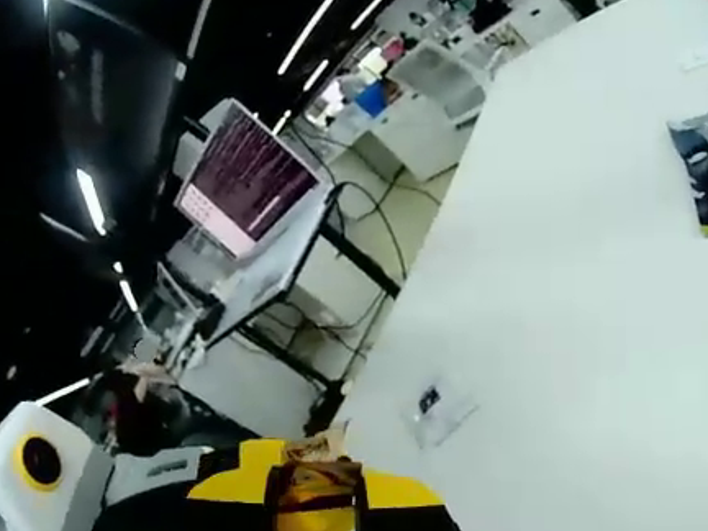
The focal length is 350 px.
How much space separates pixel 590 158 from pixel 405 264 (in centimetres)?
201.1

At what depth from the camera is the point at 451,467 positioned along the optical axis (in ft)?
0.680

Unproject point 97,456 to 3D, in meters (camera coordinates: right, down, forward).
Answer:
(-0.128, 0.094, 0.119)

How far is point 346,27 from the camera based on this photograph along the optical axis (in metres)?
4.760

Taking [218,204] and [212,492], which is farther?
[218,204]

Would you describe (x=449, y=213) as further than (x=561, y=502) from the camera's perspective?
Yes

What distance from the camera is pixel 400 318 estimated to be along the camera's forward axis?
0.408m

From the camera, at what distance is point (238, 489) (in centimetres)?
7.4

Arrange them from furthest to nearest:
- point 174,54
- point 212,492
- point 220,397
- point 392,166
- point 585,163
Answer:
point 392,166, point 220,397, point 174,54, point 585,163, point 212,492

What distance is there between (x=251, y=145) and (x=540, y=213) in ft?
1.585

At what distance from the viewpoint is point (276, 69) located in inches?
192.49

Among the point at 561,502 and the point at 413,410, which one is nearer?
the point at 561,502

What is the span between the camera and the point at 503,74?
31.40 inches

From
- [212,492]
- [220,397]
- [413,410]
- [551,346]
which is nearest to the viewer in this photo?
[212,492]

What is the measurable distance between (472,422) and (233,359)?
4.957 feet

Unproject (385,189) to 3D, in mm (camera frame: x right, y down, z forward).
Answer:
(361, -840, 3758)

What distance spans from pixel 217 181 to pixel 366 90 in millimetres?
2443

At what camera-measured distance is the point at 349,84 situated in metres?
3.255

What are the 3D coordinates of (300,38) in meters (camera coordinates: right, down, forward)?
(-0.695, -3.607, 4.566)

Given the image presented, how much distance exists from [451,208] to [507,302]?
24.8 centimetres

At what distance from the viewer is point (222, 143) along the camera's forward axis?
0.601m

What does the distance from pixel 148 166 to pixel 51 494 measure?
0.674m

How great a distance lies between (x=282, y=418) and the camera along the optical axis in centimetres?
161.2
